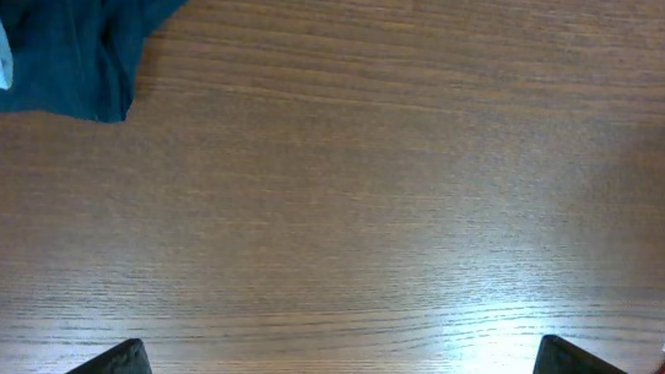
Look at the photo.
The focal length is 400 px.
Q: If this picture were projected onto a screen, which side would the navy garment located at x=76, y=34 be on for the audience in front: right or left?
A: left
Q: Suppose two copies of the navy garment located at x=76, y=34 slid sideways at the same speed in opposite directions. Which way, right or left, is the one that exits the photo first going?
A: left
